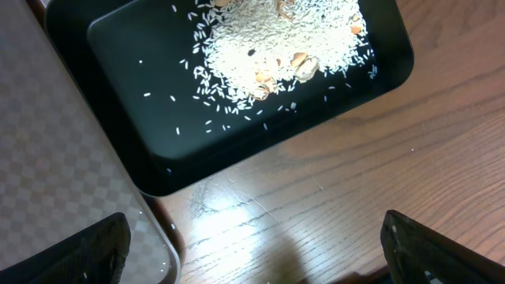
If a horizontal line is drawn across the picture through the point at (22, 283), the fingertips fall above it.
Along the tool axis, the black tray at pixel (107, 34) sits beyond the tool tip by 19.2cm.
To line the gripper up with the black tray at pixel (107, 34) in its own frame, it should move 13.8cm to the left and 6.3cm up.
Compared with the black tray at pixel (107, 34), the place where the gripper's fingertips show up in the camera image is lower.
